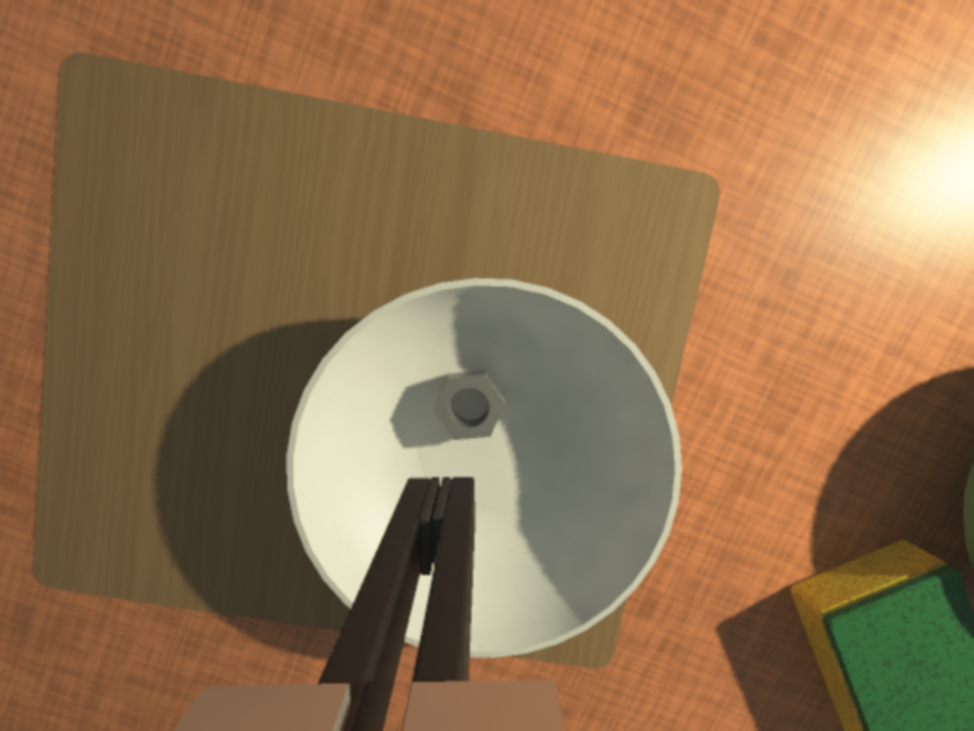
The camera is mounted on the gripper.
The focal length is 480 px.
Along the gripper's pointing direction, the sponge lies ahead of the fingertips by 0.104 m.
The bowl located at <537, 474> sits 0.142 m from the gripper's fingertips.
The gripper is lined up with the sponge once it moves 0.227 m right and 0.121 m down.
Relative to where the jaws point in the wrist view, the point at <332, 57> is 0.176 m up.
Measured along the approach axis, the fingertips are short of the nut by 0.115 m.
To line the gripper up with the point at <842, 131>, it should move 0.197 m right and 0.143 m up.
The side offset from the fingertips to the nut works out to 0.008 m right.
For a straight-on approach to the point at <157, 220>, shift the end effector 0.157 m left and 0.097 m up.
